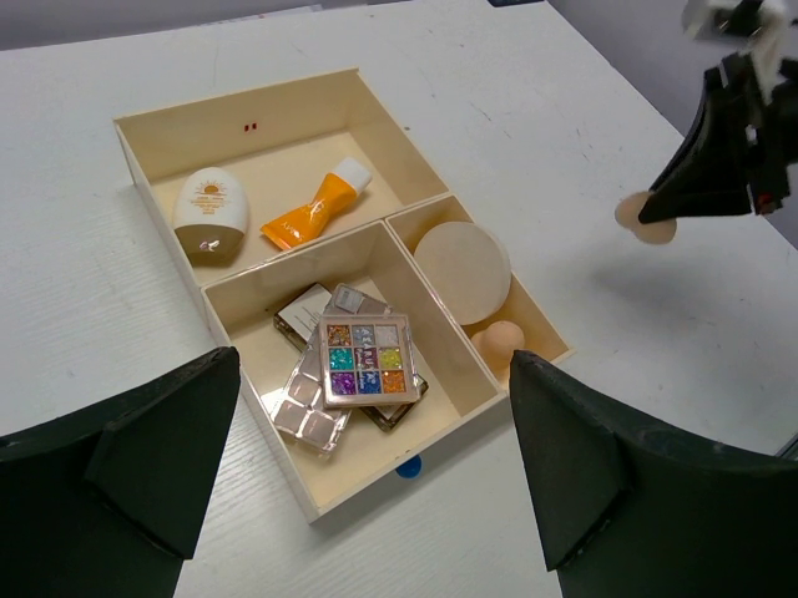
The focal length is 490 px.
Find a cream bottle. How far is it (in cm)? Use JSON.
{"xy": [212, 208], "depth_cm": 40.9}
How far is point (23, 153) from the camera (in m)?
0.42
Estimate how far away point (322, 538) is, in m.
0.34
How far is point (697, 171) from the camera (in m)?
0.37
